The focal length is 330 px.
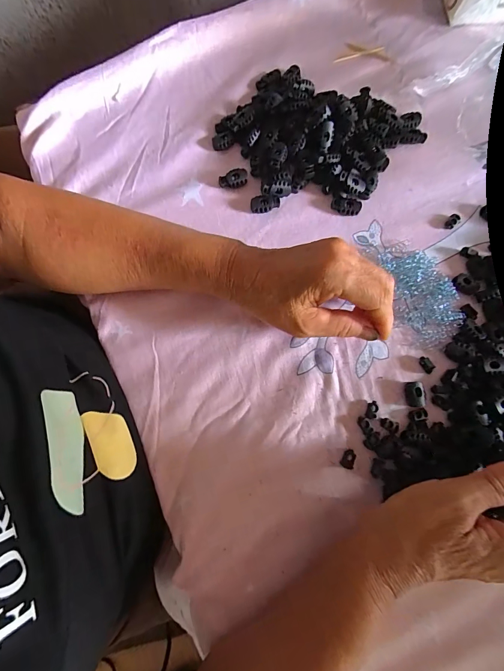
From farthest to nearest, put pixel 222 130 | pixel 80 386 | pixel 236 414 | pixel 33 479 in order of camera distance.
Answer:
pixel 222 130 → pixel 236 414 → pixel 80 386 → pixel 33 479

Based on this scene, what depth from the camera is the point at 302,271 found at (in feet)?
0.77

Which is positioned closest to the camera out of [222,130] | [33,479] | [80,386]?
[33,479]

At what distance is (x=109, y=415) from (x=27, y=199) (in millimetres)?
181

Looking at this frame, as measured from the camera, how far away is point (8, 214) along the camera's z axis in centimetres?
25.6

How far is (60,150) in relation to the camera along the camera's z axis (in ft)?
1.12

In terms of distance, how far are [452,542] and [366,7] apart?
0.53m

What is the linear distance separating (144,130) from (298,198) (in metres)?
0.18

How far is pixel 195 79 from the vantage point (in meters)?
0.36

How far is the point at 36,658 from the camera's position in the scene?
15.4cm

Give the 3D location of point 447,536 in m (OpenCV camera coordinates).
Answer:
(0.118, 0.121, 0.201)

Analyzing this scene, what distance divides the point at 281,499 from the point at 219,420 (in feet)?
0.27

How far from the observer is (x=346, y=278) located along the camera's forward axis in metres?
0.23

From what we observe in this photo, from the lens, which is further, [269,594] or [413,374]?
[413,374]

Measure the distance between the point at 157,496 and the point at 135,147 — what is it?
33.9 cm

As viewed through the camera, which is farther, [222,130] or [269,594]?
[222,130]

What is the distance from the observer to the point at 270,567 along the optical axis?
268 mm

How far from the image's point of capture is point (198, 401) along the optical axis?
29.5 cm

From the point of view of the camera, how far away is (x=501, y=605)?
26.1 cm

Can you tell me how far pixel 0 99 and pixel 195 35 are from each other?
52.5 centimetres

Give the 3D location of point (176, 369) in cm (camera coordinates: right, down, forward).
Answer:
(-6.8, 3.1, 30.0)

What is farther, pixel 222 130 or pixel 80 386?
pixel 222 130

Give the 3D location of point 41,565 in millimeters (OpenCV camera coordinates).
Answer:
(-109, 120, 173)
